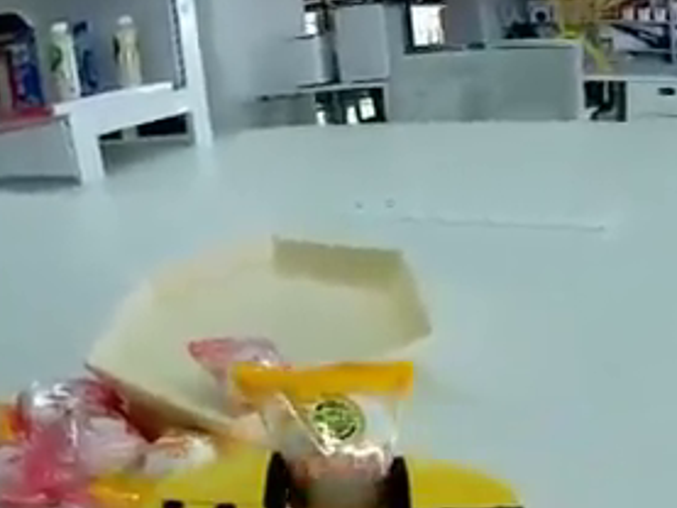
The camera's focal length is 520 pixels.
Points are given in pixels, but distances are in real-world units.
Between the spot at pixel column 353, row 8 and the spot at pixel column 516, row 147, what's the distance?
They're about 195 cm apart.

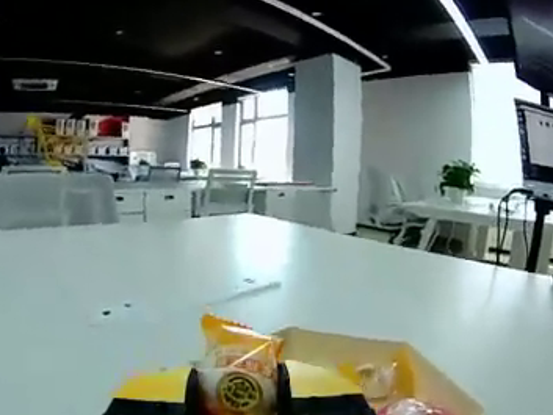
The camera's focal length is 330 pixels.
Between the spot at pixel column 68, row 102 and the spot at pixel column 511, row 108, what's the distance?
They're about 756 cm apart.

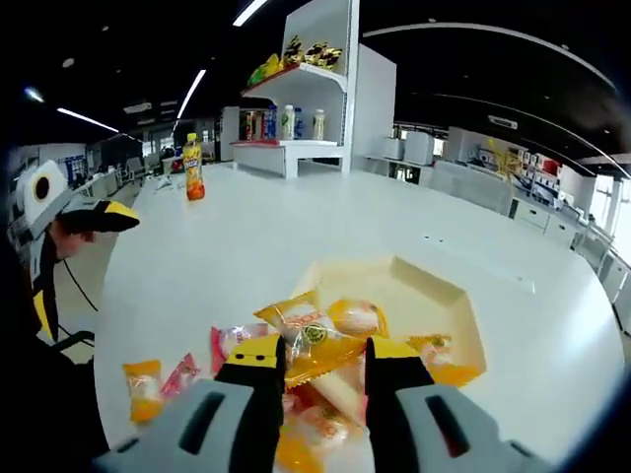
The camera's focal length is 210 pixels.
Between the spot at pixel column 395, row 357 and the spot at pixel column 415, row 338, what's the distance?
They're about 11 cm apart.

